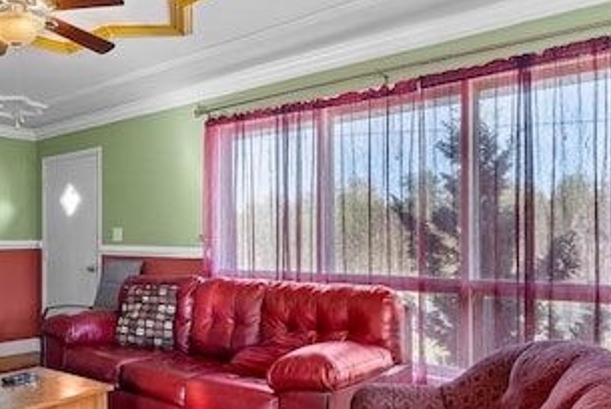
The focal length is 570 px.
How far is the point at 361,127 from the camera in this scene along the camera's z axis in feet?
12.2

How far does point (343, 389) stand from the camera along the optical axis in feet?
8.99

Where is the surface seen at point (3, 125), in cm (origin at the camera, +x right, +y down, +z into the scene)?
(-331, -88, 571)

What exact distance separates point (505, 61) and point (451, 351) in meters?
1.59

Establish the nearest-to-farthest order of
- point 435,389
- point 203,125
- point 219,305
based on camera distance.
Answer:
point 435,389 → point 219,305 → point 203,125

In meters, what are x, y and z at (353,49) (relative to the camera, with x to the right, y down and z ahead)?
(0.27, -1.00, 3.81)

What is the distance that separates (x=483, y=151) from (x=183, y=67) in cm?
214

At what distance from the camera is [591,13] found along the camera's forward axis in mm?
3189

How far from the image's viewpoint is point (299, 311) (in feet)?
11.4

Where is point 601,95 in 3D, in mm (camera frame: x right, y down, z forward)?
(1370, -521, 3089)

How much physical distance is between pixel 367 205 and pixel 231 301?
3.51ft

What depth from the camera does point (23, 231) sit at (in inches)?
232

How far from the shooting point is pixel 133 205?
506 cm

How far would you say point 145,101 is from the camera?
4.94 metres

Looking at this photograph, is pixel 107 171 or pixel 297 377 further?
pixel 107 171

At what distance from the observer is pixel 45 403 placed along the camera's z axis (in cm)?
237

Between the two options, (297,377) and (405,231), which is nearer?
(297,377)

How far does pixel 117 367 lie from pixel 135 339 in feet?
1.36

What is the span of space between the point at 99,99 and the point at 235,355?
2769 millimetres

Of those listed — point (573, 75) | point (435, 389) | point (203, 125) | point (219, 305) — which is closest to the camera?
point (435, 389)

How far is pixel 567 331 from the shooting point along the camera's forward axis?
3.11m

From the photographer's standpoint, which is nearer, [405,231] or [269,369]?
[269,369]

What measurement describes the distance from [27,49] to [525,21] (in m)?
3.03
